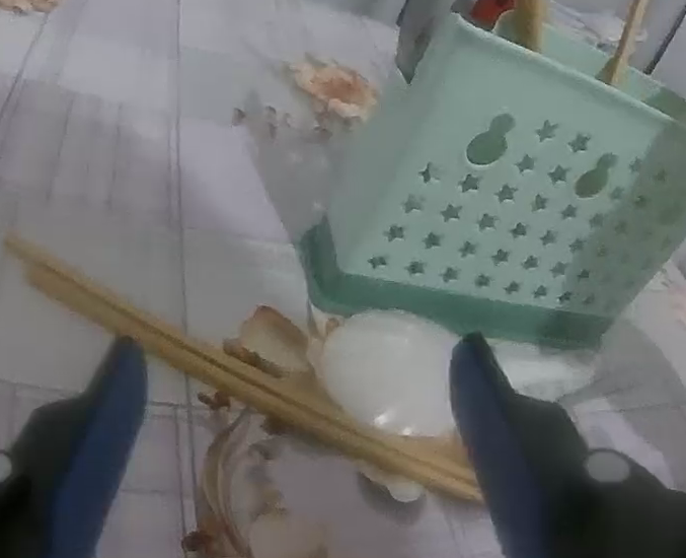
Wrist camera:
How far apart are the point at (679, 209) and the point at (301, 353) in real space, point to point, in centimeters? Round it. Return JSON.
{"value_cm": 20}
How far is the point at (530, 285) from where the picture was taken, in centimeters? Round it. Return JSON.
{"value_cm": 30}
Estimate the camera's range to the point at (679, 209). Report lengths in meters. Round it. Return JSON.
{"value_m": 0.28}
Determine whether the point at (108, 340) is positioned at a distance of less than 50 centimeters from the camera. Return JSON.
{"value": true}
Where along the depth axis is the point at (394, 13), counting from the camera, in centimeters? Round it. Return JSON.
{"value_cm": 112}
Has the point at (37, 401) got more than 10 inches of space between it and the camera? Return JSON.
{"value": false}
